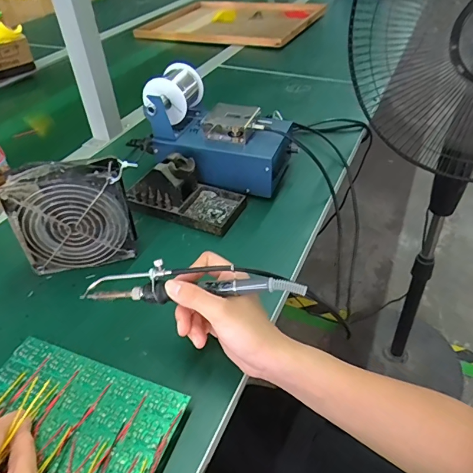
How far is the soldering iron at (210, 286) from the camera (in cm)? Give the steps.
Edges: (88, 286), (307, 286)
Real span across the view ≈ 19.7 cm
Span in the image = 307 - 88 = 219 px
Focal length ≈ 410 px
Distance = focal length * real span / span in the image = 410 * 19.7 / 219 = 36.9 cm
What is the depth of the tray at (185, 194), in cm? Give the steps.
Edges: (140, 179), (242, 211)
Real span across the view ≈ 14.2 cm
Span in the image = sqrt((242 - 140)^2 + (211 - 179)^2) = 107 px
Distance = focal length * real span / span in the image = 410 * 14.2 / 107 = 54.4 cm
